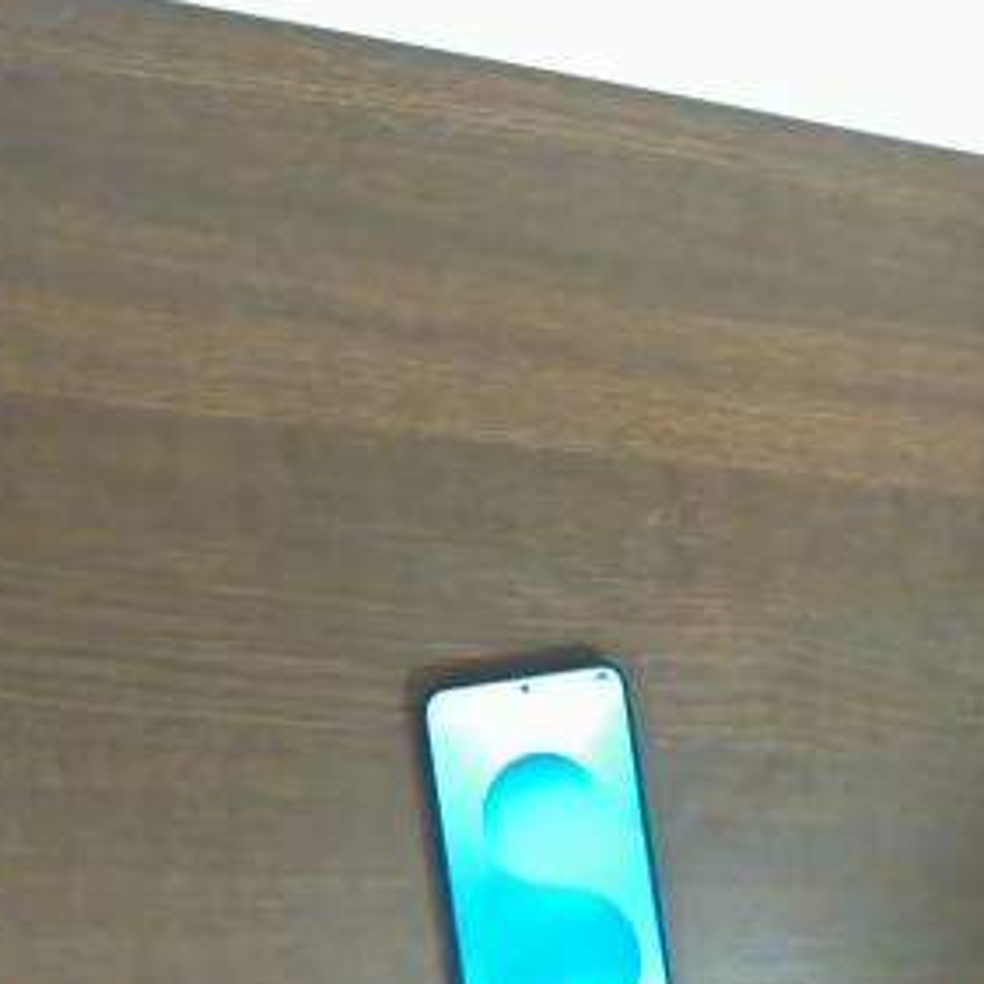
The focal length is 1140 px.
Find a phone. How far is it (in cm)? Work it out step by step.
Pixel: (527, 737)
Edge pixels: (451, 917), (655, 887)
Span in pixels = sqrt((655 - 451)**2 + (917 - 887)**2) = 206 px
True span ~ 7.3 cm
Distance = focal length * true span / span in pixels = 1140 * 7.3 / 206 = 40.4 cm
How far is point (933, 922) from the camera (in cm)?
44.1
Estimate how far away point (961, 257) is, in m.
0.476
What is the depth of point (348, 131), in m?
0.416
